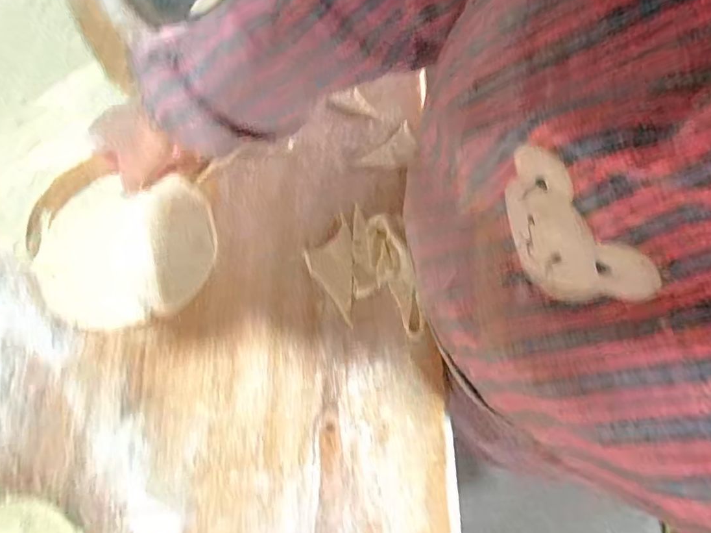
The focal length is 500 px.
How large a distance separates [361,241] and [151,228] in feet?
0.644

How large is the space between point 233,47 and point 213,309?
0.217 m

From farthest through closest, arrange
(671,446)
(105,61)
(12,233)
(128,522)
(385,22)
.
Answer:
(105,61), (12,233), (128,522), (385,22), (671,446)

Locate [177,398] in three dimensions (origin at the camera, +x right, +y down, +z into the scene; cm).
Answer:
(-15.2, 11.2, 41.5)

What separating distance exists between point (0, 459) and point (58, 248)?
182mm

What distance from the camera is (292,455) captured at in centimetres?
40.3

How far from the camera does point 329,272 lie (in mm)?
448

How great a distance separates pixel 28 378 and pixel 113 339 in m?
0.075

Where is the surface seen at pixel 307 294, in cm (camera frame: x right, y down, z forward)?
(-4.3, 2.5, 44.3)

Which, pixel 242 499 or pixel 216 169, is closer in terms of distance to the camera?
pixel 242 499

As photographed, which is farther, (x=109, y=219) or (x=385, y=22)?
(x=109, y=219)

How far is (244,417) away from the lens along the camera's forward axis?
412 millimetres

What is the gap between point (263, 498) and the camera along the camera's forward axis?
15.40 inches

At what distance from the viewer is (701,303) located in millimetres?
179

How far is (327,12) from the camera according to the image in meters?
0.302

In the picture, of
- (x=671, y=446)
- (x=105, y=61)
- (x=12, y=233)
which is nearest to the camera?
(x=671, y=446)

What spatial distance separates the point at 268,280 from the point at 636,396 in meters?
0.318

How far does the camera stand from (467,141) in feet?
0.754

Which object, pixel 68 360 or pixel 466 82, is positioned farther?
pixel 68 360

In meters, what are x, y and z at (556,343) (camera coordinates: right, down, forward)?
(0.087, 0.034, 0.219)

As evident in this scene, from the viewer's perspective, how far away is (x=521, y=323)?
0.236m

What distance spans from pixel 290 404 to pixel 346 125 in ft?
0.908

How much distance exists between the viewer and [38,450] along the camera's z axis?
0.396 metres
